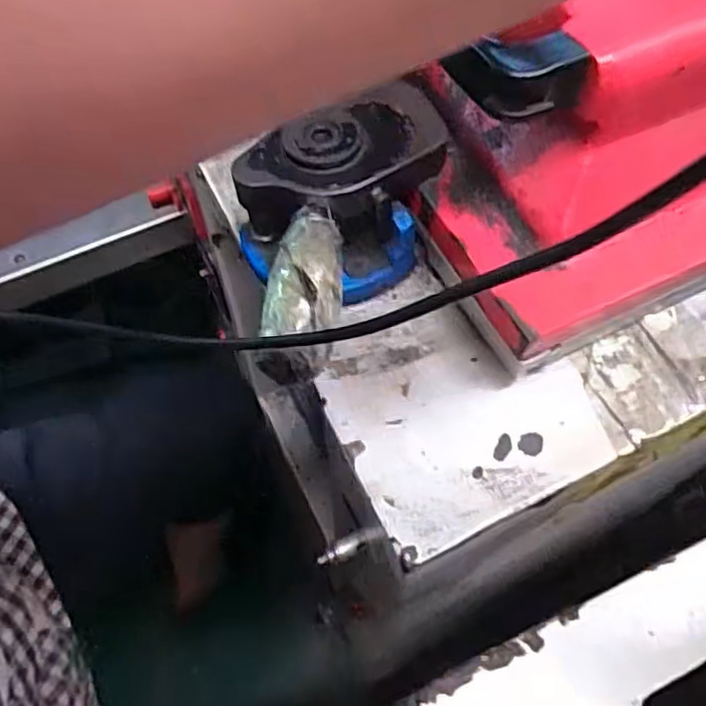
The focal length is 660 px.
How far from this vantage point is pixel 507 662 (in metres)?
0.284

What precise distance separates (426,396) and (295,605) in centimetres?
73.9

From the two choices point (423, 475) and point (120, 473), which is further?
point (120, 473)

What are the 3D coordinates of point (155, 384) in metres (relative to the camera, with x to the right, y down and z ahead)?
(-0.223, 0.036, 0.749)

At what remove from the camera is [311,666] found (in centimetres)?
101.1

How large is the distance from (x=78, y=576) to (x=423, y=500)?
0.754m

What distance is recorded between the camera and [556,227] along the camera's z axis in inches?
13.12

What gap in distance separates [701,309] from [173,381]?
21.85 inches

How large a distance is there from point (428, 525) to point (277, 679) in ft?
2.728

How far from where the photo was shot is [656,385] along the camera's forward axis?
354mm

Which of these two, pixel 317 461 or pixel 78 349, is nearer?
pixel 78 349

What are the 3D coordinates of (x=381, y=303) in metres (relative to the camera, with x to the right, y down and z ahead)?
(0.016, -0.028, 0.379)

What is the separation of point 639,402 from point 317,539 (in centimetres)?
66.8

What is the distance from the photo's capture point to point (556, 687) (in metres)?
0.279

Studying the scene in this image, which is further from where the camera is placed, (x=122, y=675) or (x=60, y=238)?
(x=122, y=675)

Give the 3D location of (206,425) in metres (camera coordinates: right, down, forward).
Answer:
(-0.176, 0.087, 0.792)

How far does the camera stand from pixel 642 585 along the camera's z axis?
11.74 inches

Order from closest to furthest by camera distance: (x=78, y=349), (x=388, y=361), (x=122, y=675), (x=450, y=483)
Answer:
1. (x=450, y=483)
2. (x=388, y=361)
3. (x=78, y=349)
4. (x=122, y=675)

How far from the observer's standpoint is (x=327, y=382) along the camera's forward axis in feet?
1.153

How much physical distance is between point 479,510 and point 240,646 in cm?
81.4

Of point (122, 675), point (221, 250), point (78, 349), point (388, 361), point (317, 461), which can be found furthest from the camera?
point (122, 675)

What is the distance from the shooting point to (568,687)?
278 mm

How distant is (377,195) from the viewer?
337 millimetres
